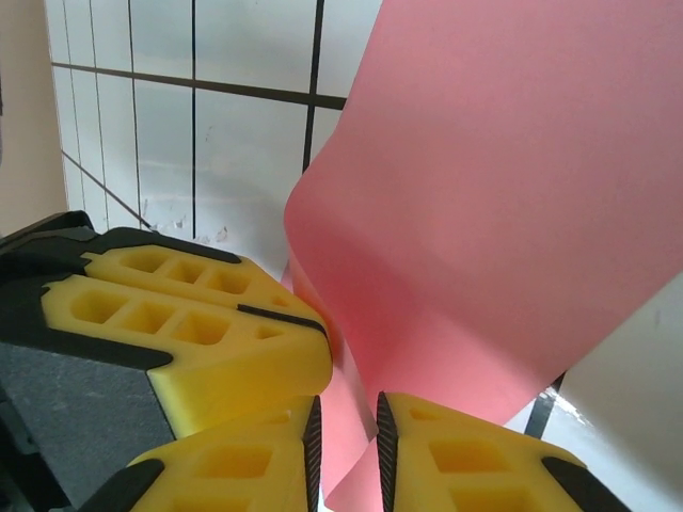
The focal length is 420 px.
Distance of pixel 89,105 from the lens?
[a] 39 cm
[b] 6 cm
[c] 11 cm
[d] 21 cm
-> [a]
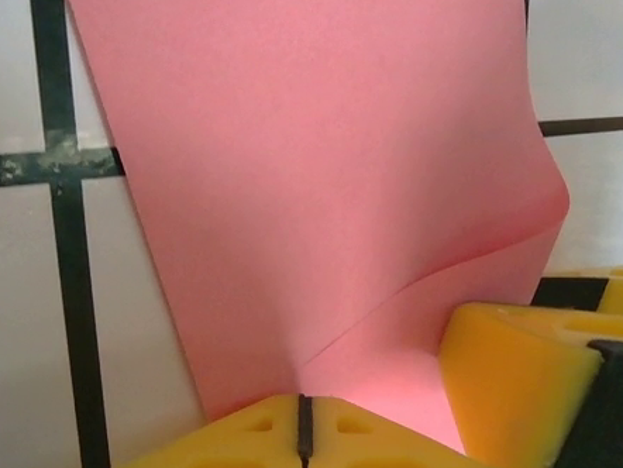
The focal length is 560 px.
Distance of pixel 578,292 from the lens?
[a] 7 cm
[b] 23 cm
[c] 42 cm
[d] 13 cm
-> [d]
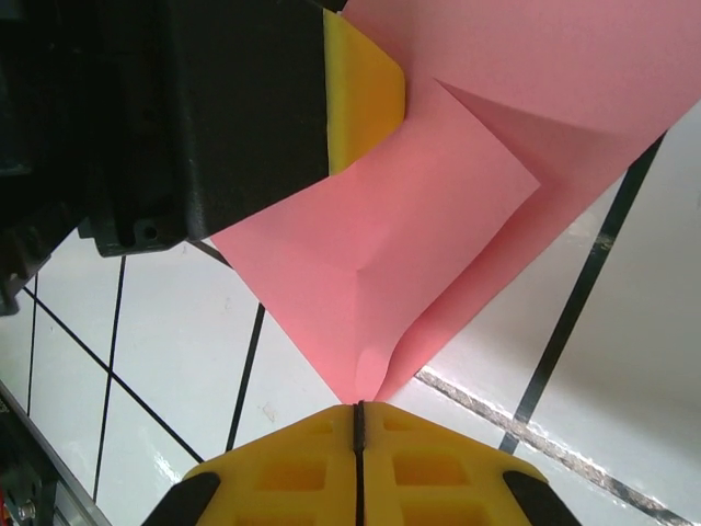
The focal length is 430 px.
Distance of pixel 368,462 from the lens?
[a] 11 cm
[b] 7 cm
[c] 4 cm
[d] 2 cm
-> [b]
